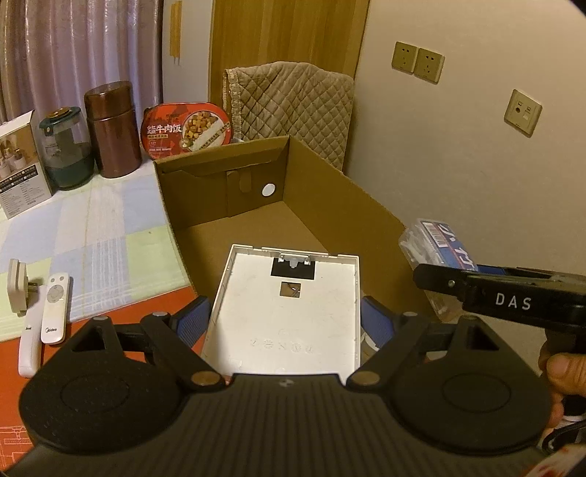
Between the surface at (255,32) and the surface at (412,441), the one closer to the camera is the surface at (412,441).
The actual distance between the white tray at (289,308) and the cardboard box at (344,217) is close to 23 cm.
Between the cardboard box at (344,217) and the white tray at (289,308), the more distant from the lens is the cardboard box.
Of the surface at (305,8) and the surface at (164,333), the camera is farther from the surface at (305,8).
